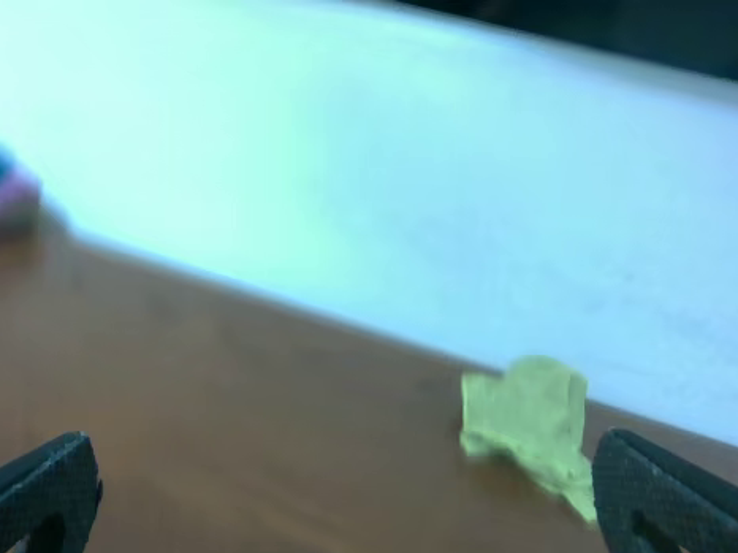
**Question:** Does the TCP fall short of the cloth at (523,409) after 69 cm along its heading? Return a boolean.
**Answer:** false

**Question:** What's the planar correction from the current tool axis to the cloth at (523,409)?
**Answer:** right 17.8 cm; down 24.6 cm

